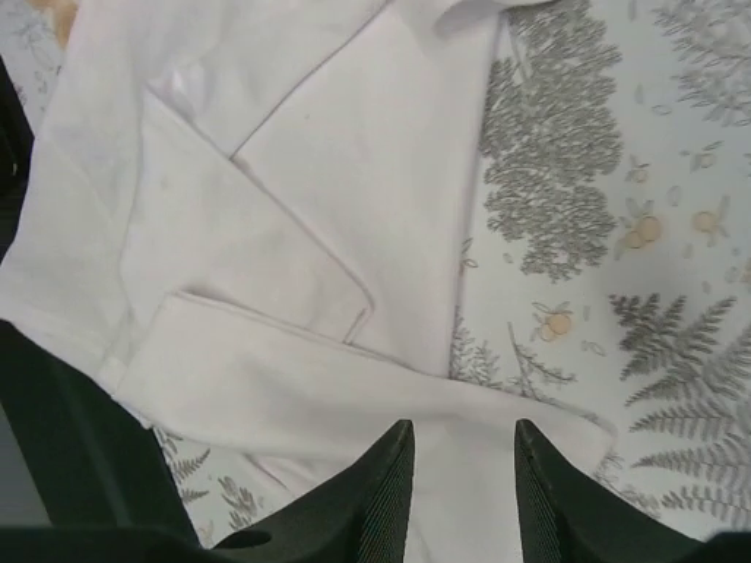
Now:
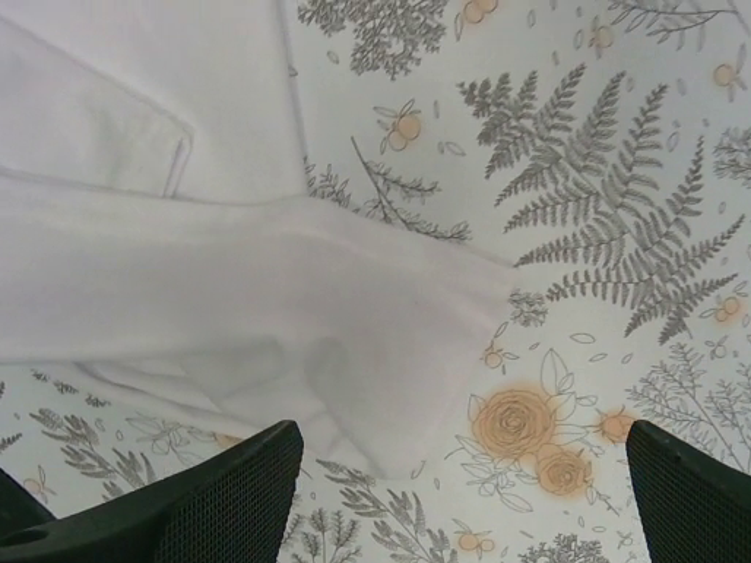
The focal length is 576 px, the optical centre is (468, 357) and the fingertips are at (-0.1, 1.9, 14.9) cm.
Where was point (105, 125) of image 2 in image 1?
[318, 287]
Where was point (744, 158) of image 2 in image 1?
out of view
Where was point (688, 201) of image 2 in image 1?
out of view
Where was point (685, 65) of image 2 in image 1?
out of view
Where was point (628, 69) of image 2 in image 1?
out of view
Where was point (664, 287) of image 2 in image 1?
out of view
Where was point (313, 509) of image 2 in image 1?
out of view
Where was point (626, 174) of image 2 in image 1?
out of view
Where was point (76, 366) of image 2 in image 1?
[245, 456]
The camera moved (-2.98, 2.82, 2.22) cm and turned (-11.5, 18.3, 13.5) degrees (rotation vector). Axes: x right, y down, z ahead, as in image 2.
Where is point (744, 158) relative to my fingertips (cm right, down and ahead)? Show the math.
In image 1: out of view, so can't triangulate
Estimated depth ≈ 26.1 cm
Right of the camera ≈ 12.7 cm
Down from the camera ≈ -9.1 cm
Offset = (right, down, depth) − fingertips = (12.7, -9.1, 26.1) − (-0.1, 1.9, 14.9) = (12.8, -11.0, 11.2) cm
Between the fingers? no
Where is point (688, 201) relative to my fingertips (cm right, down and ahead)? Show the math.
In image 1: out of view, so can't triangulate
Estimated depth ≈ 26.6 cm
Right of the camera ≈ 10.3 cm
Down from the camera ≈ -7.3 cm
Offset = (right, down, depth) − fingertips = (10.3, -7.3, 26.6) − (-0.1, 1.9, 14.9) = (10.4, -9.2, 11.7) cm
Between the fingers? no
